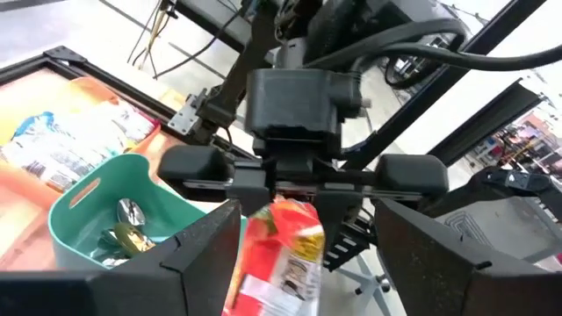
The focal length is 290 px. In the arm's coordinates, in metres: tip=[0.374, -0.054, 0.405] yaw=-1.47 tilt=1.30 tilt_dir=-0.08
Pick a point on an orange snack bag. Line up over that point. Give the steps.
Orange snack bag: at (284, 232)
Where the gripper would land: (278, 240)
Offset right in the picture: about 0.001 m
Offset up in the picture: about 0.004 m
Picture right, in the arm's axes = (cos(yaw), sin(yaw)) = (cos(-1.47), sin(-1.47)) = (0.101, -0.995)
Picture up, in the arm's axes = (-sin(yaw), cos(yaw)) = (0.995, 0.101)
Move = offset right * picture right + offset up * picture up = 0.001 * (0.101, -0.995) + 0.004 * (0.995, 0.101) = (0.004, -0.001) m
Target = tip + move = (0.374, -0.054) + (0.004, -0.001) = (0.378, -0.055) m
Distance to move = sqrt(0.004^2 + (-0.001)^2) = 0.004 m
Lined up to begin with (within 0.02 m)? 0.004 < 0.02, so yes
